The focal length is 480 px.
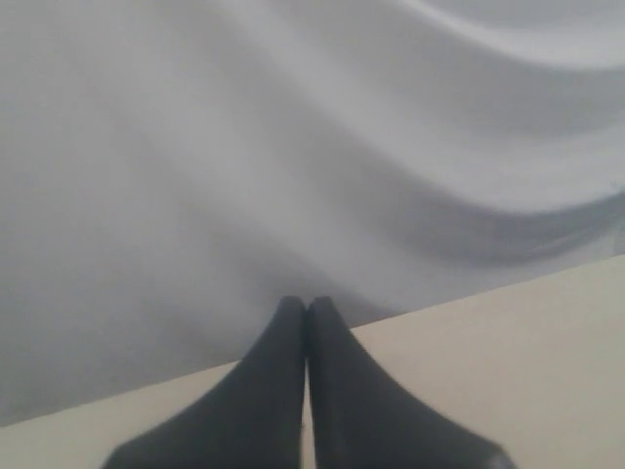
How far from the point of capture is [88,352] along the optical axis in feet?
2.921

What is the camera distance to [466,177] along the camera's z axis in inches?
37.50

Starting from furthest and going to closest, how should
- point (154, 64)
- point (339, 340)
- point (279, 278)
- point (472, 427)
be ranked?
point (279, 278) > point (154, 64) > point (472, 427) > point (339, 340)

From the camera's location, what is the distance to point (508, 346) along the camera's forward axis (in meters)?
0.690

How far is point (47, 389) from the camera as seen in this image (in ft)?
2.912

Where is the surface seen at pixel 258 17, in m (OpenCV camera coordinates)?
(-0.086, -0.317, 0.784)

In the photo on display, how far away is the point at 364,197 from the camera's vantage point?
968mm

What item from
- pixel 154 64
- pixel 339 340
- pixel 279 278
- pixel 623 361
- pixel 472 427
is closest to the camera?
pixel 339 340

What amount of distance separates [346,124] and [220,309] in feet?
1.429

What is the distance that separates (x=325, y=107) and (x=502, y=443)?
23.20 inches

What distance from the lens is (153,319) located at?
91.6cm

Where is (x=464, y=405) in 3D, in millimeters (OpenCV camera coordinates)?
(187, 234, 591)

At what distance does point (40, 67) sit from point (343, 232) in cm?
60.1

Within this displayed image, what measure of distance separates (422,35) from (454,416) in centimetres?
59.4

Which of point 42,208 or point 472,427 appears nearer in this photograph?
point 472,427

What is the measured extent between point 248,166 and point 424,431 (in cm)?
84.8

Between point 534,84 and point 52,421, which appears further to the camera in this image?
point 534,84

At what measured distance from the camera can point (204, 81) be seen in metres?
0.821

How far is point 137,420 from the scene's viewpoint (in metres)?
0.626

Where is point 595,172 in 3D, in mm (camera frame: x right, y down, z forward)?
(589, -83, 1006)

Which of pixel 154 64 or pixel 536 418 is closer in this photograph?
pixel 536 418

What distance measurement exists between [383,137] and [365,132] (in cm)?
3.6

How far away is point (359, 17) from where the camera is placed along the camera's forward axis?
0.795 meters
